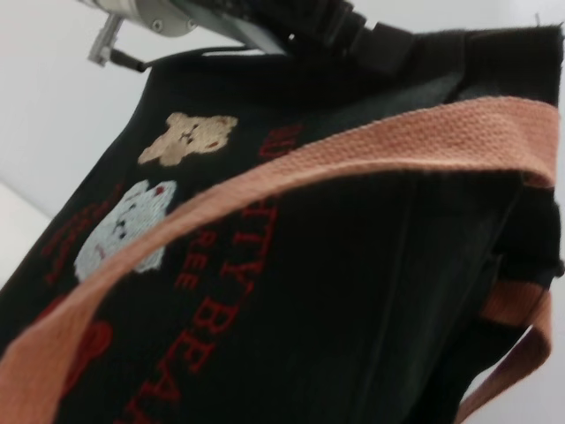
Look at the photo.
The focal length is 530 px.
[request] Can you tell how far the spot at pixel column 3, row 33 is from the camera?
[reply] 61.9 centimetres
